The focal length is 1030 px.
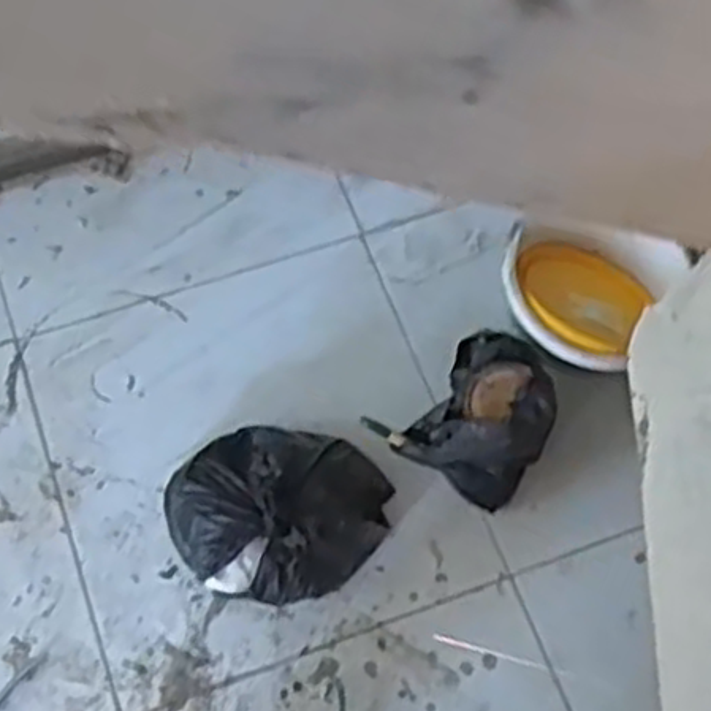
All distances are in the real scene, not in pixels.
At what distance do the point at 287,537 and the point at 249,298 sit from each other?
1.185ft

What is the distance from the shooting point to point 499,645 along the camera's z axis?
1.293 meters

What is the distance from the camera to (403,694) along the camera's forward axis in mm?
1257

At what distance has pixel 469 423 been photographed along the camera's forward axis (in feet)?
4.116

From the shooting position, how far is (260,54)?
11.7 centimetres

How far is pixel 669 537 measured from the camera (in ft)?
2.079

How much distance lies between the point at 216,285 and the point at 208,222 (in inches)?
3.91

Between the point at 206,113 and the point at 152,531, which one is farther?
the point at 152,531

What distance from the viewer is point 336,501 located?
123.2 centimetres

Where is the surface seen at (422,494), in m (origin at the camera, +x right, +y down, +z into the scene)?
(0.082, 0.176, 1.345)

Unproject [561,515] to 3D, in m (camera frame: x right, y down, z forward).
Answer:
(0.256, 0.199, 1.348)

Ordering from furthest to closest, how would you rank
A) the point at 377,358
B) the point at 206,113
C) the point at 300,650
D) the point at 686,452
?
the point at 377,358
the point at 300,650
the point at 686,452
the point at 206,113

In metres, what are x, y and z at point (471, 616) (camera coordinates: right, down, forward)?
(0.137, 0.316, 1.303)

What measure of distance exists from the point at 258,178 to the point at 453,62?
4.501 feet

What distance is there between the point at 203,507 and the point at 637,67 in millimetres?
1108

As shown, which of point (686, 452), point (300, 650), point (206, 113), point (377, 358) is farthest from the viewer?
point (377, 358)

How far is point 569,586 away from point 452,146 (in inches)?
48.55

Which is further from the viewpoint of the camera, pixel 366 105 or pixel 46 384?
pixel 46 384

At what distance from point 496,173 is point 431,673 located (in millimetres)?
1170

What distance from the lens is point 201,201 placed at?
4.781 ft

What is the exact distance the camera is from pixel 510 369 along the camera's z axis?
1.276m

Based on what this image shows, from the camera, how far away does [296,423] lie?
4.360 ft
